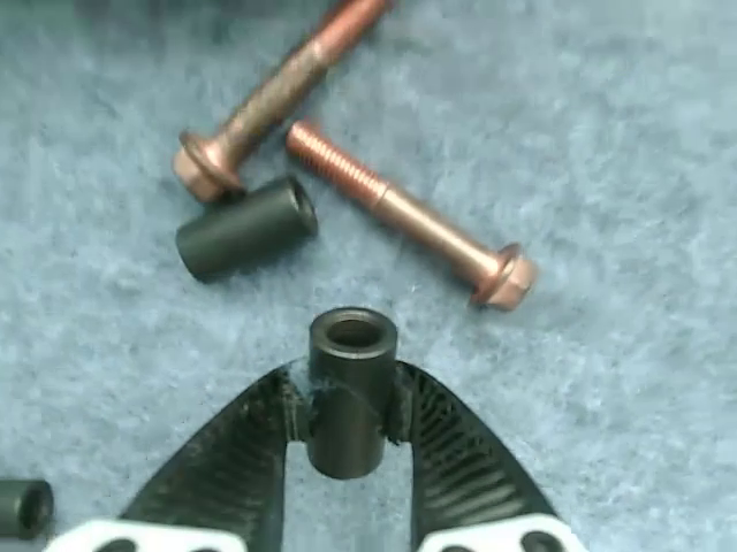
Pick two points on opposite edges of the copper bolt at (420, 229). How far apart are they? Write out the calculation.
True span ≈ 6.3 cm
Endpoints: (317, 170), (526, 291)
Apparent span = √((526 - 317)² + (291 - 170)²) = 241 px
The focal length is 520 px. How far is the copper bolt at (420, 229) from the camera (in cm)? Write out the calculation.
Distance = focal length · true span / apparent span = 520 · 6.3 / 241 = 13.6 cm
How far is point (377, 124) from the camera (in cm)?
13.7
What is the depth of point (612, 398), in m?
0.16
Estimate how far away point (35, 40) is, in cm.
13.4
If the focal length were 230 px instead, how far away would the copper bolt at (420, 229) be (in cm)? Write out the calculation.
Distance = focal length · true span / apparent span = 230 · 6.3 / 241 = 6.0 cm
